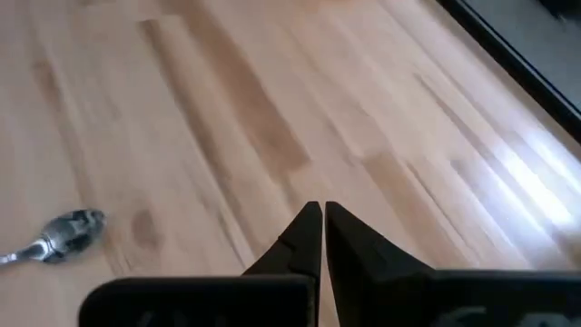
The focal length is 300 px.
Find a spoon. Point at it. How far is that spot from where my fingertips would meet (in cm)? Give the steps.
Where the fingertips would meet: pixel (324, 214), depth ~ 10.9 cm
Spoon: pixel (71, 232), depth ~ 20.7 cm
Forward = object depth - fingertip depth = 20.7 - 10.9 = 9.8 cm
Right of the fingertips ~ -17.0 cm
Down from the fingertips ~ 3.0 cm
Total distance = sqrt(forward**2 + right**2 + down**2) = sqrt(9.8**2 + (-17.0)**2 + 3.0**2) = 19.9 cm
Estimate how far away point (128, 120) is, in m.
0.26
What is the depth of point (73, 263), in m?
0.21
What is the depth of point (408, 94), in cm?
34.2
